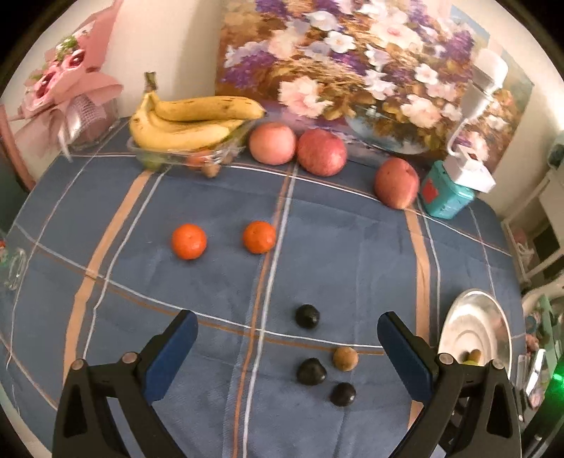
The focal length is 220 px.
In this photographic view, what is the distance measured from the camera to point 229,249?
24.1cm

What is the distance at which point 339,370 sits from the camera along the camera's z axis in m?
0.19

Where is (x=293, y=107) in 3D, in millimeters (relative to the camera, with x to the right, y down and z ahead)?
(14, -228, 301)

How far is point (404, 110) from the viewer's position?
10.39 inches

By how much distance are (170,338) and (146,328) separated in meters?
0.15

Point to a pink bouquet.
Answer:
[60, 95]

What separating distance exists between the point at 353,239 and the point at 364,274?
0.05m

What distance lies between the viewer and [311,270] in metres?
0.24

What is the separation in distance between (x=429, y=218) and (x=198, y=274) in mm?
375

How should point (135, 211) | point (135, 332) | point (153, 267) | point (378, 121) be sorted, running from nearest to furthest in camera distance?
point (135, 332) < point (153, 267) < point (135, 211) < point (378, 121)

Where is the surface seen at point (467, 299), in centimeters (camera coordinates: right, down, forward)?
(26.8, 7.7, 22.7)

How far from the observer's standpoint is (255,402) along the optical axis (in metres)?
0.17

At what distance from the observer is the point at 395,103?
0.26 metres

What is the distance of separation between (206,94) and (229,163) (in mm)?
200

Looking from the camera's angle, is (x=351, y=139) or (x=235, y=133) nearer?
(x=235, y=133)

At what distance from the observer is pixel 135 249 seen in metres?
0.22

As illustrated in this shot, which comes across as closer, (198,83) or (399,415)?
(399,415)

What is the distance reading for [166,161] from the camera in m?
0.26

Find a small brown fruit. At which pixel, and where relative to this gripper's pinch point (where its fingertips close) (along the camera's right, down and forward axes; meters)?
(345, 358), offset (0.060, 0.074, 0.055)
